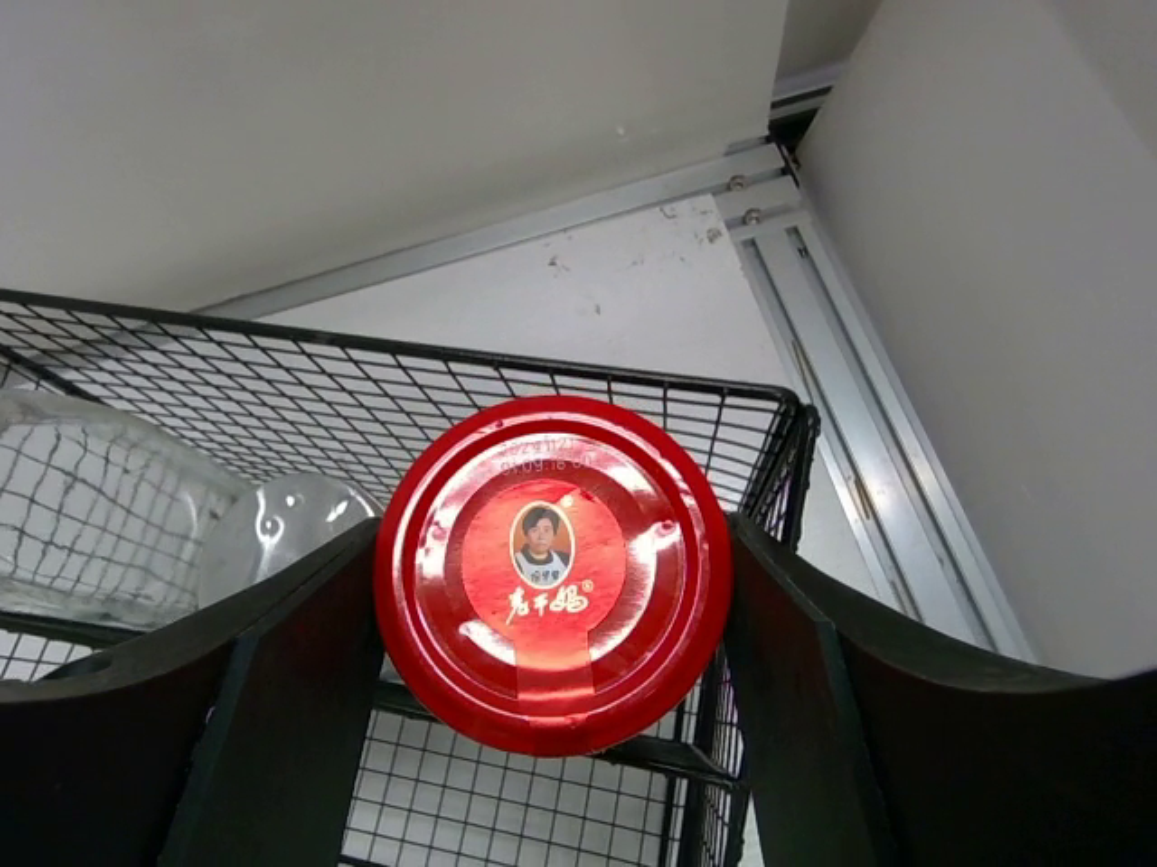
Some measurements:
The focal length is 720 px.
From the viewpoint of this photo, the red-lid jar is 11.7 cm away.
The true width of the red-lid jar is 5.8 cm.
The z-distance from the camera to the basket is 34.9 cm.
